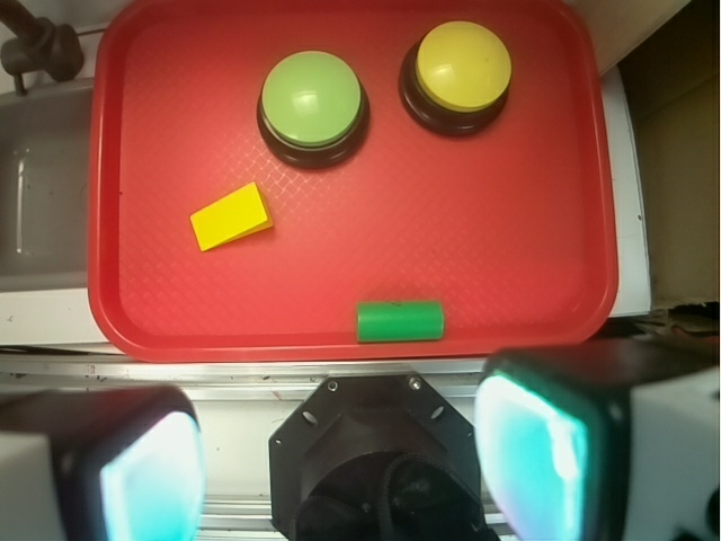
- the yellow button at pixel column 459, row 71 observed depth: 260 millimetres
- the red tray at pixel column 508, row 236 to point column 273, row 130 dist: 201 millimetres
